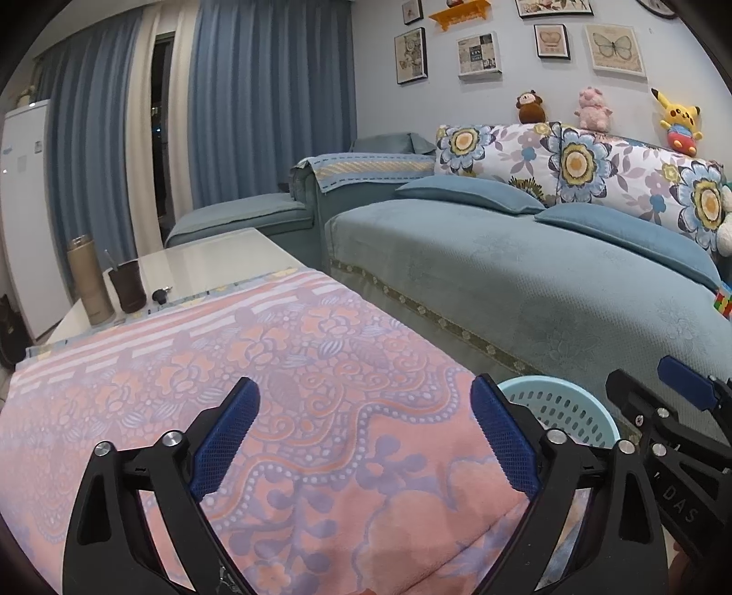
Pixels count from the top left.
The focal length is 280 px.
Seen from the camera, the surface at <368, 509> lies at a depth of 14.9 cm.
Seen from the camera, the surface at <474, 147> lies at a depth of 107.3 cm.
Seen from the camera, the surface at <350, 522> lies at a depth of 14.0 cm.
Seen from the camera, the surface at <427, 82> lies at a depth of 146.3 cm.
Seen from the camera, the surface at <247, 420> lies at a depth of 9.4 cm.
